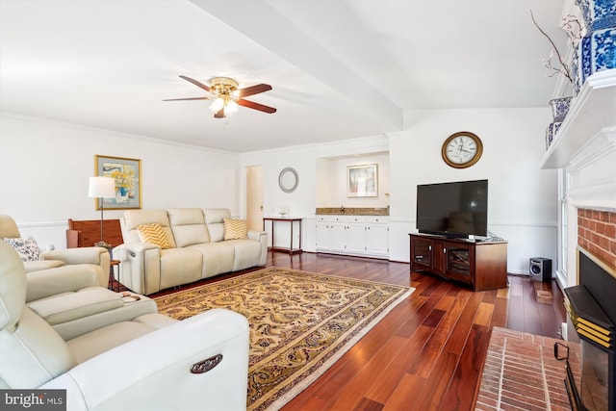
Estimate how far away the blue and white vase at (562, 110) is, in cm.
214.5
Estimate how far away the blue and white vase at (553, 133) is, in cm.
222.3
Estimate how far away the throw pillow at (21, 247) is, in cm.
270.9
